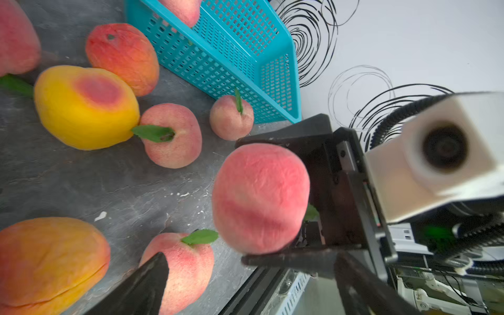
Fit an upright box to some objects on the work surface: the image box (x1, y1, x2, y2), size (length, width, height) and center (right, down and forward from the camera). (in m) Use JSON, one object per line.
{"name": "yellow mango", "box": [34, 65, 140, 150], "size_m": [0.070, 0.063, 0.071], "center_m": [-0.164, -0.039, 0.178]}

